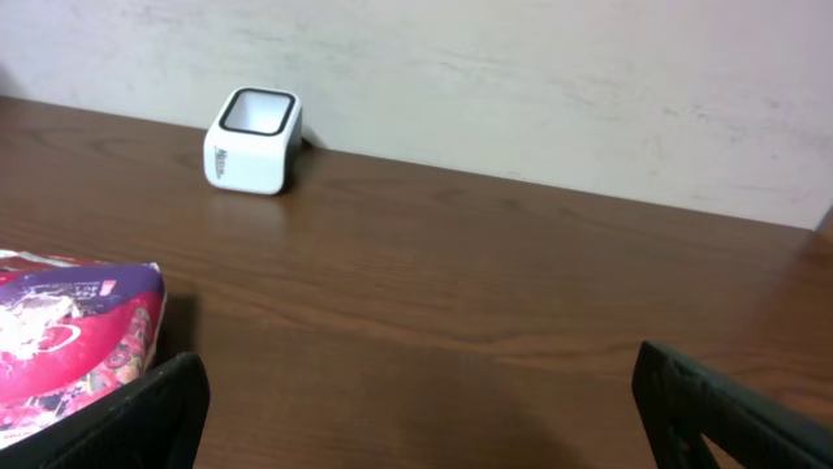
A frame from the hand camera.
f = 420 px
Q: Which is closer to the gripper's fingertips, the scanner at (254, 140) or the pink packet at (65, 340)?
A: The pink packet
